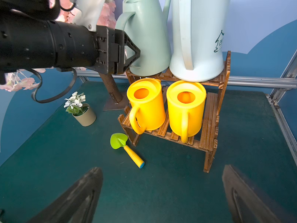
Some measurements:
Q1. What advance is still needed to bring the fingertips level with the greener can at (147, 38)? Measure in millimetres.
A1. 260 mm.

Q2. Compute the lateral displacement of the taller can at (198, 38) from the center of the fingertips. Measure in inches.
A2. Right 3.3 in.

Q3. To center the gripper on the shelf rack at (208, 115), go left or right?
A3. Right.

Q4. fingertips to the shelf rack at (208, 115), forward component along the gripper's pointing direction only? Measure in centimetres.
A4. 27.4 cm.

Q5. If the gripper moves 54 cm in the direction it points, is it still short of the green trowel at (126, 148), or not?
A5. No.

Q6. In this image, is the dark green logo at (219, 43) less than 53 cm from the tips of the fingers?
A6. Yes.

